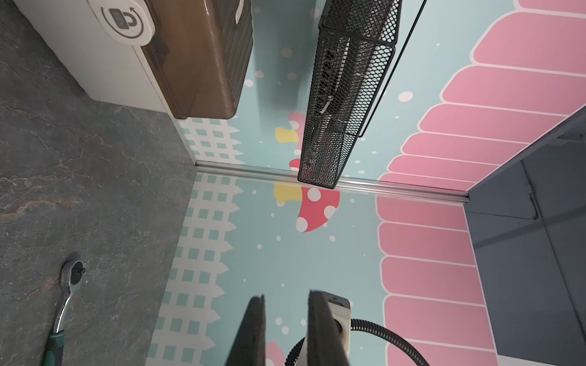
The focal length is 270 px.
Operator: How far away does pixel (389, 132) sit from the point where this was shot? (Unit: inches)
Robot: 28.2 in
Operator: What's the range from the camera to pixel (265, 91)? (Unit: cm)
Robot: 60.7 cm
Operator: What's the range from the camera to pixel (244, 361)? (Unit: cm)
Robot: 6.6 cm
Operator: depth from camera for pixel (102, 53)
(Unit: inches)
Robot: 11.0 in
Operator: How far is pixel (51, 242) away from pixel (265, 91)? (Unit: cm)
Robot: 45.5 cm
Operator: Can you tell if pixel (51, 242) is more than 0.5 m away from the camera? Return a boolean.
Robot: False
